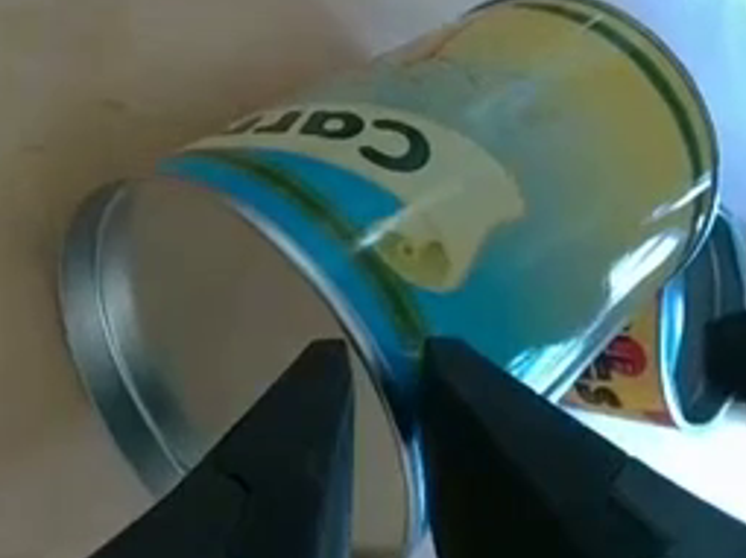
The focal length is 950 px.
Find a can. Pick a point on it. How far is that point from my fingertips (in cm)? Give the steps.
Where the fingertips would meet: at (373, 379), depth ≈ 11.0 cm
Can: at (463, 200), depth ≈ 12.5 cm
Ahead = object depth - fingertip depth = 12.5 - 11.0 = 1.5 cm
Right of the fingertips ≈ 1.3 cm
Down from the fingertips ≈ -2.1 cm
Total distance = √(ahead² + right² + down²) = √(1.5² + 1.3² + (-2.1)²) = 2.9 cm
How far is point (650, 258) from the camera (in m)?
0.153
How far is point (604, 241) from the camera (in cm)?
14.1
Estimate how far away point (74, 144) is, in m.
0.156
